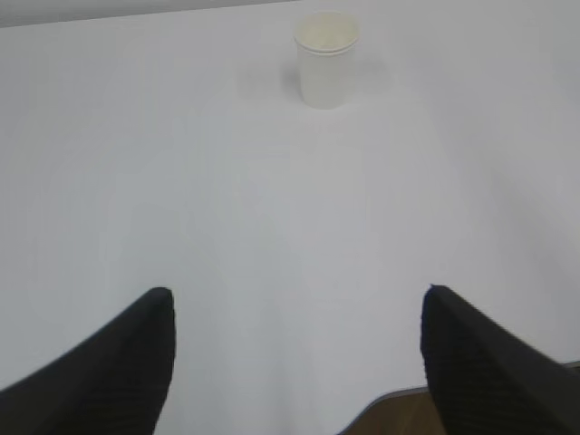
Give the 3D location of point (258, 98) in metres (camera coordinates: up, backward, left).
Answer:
(0.125, -0.532, 0.038)

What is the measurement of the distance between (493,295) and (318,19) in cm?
33.0

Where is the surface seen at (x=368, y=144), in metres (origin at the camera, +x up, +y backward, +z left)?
(0.063, -0.484, -0.085)

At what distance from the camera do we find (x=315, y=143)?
486 millimetres

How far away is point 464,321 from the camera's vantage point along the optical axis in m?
0.10

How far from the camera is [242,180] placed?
454 millimetres

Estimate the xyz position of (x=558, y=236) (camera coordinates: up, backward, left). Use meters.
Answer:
(-0.030, -0.407, -0.243)

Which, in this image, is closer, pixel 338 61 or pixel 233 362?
pixel 233 362

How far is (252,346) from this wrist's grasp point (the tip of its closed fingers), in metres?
0.24

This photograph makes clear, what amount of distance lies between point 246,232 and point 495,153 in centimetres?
27.5

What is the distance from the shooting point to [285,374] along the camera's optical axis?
336 mm

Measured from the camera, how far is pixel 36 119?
1.687ft

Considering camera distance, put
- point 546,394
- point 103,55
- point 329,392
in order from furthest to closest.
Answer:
point 103,55 → point 329,392 → point 546,394

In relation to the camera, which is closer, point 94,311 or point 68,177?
point 94,311

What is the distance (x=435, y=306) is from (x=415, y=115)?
0.43m

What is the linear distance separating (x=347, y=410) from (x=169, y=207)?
24.3 cm

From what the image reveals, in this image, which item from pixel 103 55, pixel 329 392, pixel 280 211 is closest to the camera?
pixel 329 392

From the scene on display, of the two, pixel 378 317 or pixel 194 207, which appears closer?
pixel 378 317

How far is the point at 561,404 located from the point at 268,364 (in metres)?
0.29

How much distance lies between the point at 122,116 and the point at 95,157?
0.07m

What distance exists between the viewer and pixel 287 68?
56.6cm

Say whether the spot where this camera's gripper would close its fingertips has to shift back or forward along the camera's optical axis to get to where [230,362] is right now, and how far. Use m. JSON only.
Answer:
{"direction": "forward", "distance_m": 0.222}

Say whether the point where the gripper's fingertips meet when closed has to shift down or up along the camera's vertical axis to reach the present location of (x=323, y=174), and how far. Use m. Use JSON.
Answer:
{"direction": "up", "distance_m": 0.065}

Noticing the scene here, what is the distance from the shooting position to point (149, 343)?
101mm

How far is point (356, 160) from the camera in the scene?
0.47m

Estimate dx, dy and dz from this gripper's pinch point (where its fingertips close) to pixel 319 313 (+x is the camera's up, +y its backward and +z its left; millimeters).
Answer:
(-55, -246, -21)

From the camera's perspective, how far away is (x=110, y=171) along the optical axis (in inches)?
18.28
